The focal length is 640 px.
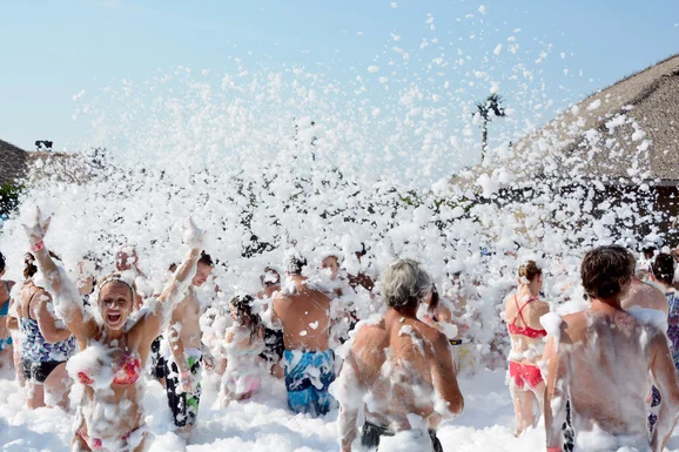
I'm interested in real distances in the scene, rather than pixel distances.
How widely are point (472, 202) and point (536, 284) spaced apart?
9997mm

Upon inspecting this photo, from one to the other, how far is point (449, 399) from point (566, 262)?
5703 mm

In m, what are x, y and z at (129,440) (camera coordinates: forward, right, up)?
(3.28, -1.07, -1.10)

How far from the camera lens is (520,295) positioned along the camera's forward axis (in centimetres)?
491

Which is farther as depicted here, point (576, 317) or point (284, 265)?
point (284, 265)

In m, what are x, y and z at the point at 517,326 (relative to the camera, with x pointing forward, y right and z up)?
(4.86, 1.35, -0.77)

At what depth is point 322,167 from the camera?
9495mm

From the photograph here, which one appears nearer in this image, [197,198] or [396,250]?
[396,250]

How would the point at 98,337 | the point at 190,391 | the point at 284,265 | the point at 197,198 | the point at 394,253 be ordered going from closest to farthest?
the point at 98,337, the point at 190,391, the point at 284,265, the point at 394,253, the point at 197,198

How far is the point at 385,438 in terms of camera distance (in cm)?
280

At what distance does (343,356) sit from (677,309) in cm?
308

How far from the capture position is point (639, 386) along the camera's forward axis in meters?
2.58

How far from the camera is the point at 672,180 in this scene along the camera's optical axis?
498 inches

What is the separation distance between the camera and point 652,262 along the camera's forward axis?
517 centimetres

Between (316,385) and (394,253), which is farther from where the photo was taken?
(394,253)

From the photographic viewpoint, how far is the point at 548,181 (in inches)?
495

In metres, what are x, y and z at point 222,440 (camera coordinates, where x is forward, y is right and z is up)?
(5.05, -0.92, -1.69)

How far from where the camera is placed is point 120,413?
3.28 meters

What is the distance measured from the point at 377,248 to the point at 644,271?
11.6 feet

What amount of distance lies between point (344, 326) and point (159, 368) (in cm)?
186

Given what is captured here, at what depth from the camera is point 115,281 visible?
331 cm

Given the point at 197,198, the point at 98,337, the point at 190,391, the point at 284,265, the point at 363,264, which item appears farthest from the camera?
the point at 197,198

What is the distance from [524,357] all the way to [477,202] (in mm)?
10069
